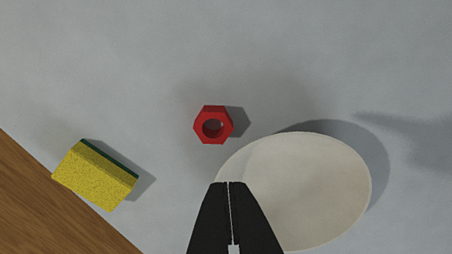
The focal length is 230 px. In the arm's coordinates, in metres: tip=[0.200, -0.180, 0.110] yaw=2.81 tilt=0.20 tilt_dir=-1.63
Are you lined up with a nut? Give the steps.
Nut: at (210, 134)
Spot straight below the gripper: (224, 102)
Gap right in the picture ≈ -0.015 m
Gap up in the picture ≈ -0.034 m
Picture right, in the arm's axes = (cos(yaw), sin(yaw)) = (cos(2.81), sin(2.81)) = (-0.946, 0.326)
Picture up, in the arm's axes = (-sin(yaw), cos(yaw)) = (-0.326, -0.946)
Move = gap right × picture right + gap up × picture up = -0.015 × (-0.946, 0.326) + (-0.034) × (-0.326, -0.946) = (0.025, 0.027) m
New position = tip + move = (0.200, -0.180) + (0.025, 0.027) = (0.225, -0.153) m
Length of the move = √(0.025² + 0.027²) = 0.037 m
Lined up (within 0.02 m)? 0.037 ≥ 0.02, so no
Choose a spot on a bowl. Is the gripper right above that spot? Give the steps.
Bowl: at (303, 186)
Spot straight below the gripper: (224, 102)
Gap right in the picture ≈ 0.102 m
Gap up in the picture ≈ -0.112 m
Picture right, in the arm's axes = (cos(yaw), sin(yaw)) = (cos(2.81), sin(2.81)) = (-0.946, 0.326)
Picture up, in the arm's axes = (-sin(yaw), cos(yaw)) = (-0.326, -0.946)
Move = gap right × picture right + gap up × picture up = 0.102 × (-0.946, 0.326) + (-0.112) × (-0.326, -0.946) = (-0.060, 0.139) m
New position = tip + move = (0.200, -0.180) + (-0.060, 0.139) = (0.140, -0.041) m
Length of the move = √((-0.060)² + 0.139²) = 0.151 m
Lined up (within 0.02 m)? 0.151 ≥ 0.02, so no
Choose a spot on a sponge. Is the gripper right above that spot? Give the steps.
Sponge: at (95, 175)
Spot straight below the gripper: (224, 102)
Gap right in the picture ≈ -0.152 m
Gap up in the picture ≈ -0.084 m
Picture right, in the arm's axes = (cos(yaw), sin(yaw)) = (cos(2.81), sin(2.81)) = (-0.946, 0.326)
Picture up, in the arm's axes = (-sin(yaw), cos(yaw)) = (-0.326, -0.946)
Move = gap right × picture right + gap up × picture up = -0.152 × (-0.946, 0.326) + (-0.084) × (-0.326, -0.946) = (0.171, 0.030) m
New position = tip + move = (0.200, -0.180) + (0.171, 0.030) = (0.371, -0.150) m
Length of the move = √(0.171² + 0.030²) = 0.174 m
Lined up (within 0.02 m)? 0.174 ≥ 0.02, so no
